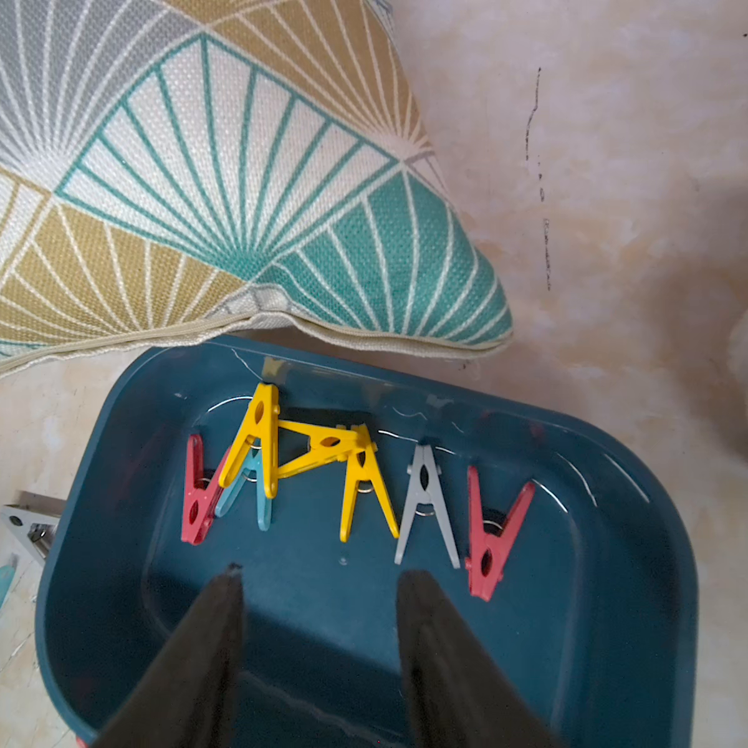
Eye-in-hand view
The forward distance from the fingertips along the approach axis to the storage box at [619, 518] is 6.6 centimeters.
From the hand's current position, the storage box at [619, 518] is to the right.
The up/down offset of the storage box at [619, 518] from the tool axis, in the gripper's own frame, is 4.0 centimeters down.
